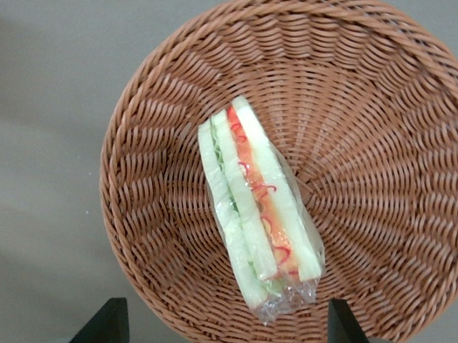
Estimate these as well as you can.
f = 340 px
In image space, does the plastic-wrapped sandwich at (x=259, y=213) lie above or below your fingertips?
above

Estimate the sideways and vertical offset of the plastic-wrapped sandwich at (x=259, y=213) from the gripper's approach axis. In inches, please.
0.6 inches right / 1.4 inches up

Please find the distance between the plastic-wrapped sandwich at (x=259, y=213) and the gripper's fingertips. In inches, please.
2.4 inches

